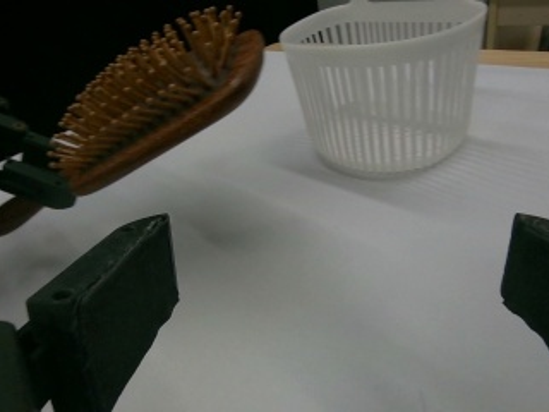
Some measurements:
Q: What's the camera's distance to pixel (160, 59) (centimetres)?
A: Approx. 20.1 centimetres
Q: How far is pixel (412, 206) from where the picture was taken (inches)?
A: Approx. 9.2 inches
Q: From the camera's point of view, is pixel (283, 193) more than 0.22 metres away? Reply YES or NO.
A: YES
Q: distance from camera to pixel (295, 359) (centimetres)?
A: Approx. 17.6 centimetres
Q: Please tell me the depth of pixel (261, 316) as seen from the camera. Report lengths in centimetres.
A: Approx. 20.1 centimetres
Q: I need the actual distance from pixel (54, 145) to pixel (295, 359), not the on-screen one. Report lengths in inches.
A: Approx. 7.9 inches
